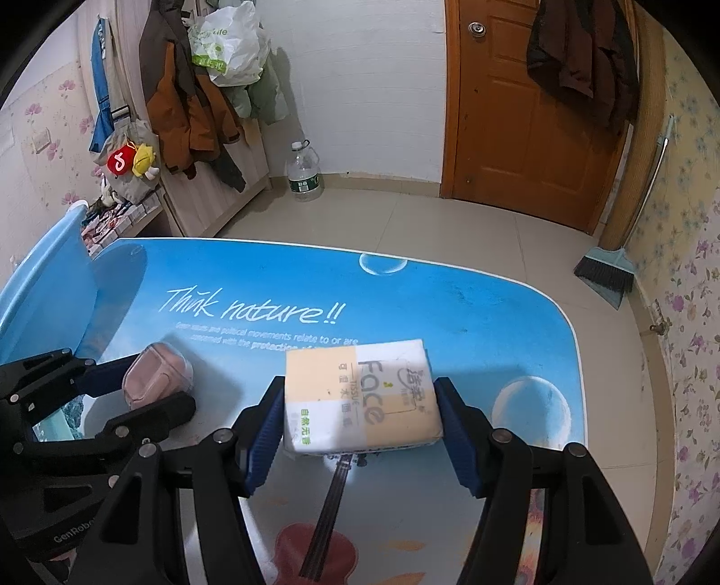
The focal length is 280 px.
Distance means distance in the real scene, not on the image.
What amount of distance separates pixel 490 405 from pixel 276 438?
0.102m

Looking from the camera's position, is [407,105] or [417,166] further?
[417,166]

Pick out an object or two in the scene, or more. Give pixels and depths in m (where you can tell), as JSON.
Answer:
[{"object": "broom", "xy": [608, 270]}, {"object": "tissue pack", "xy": [360, 398], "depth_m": 0.104}, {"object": "water bottle", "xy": [305, 173]}]

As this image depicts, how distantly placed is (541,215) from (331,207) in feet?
3.584

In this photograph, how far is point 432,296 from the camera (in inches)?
6.77

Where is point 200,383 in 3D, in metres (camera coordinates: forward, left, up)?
(0.139, 0.095, -0.044)

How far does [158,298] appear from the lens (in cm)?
19.1

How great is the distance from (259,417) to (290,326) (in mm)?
82

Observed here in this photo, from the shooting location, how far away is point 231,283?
0.194 meters

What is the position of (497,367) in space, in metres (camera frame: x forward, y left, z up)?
(0.136, -0.075, -0.032)

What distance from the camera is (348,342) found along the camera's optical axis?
6.05 inches

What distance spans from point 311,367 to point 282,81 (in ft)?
4.856

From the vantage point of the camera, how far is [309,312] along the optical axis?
17.0cm

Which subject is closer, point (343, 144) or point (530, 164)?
point (530, 164)

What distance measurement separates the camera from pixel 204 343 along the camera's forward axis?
0.519ft

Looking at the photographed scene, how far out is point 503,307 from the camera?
16.2 centimetres

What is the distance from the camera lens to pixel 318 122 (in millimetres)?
1147

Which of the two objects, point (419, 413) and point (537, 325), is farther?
point (537, 325)
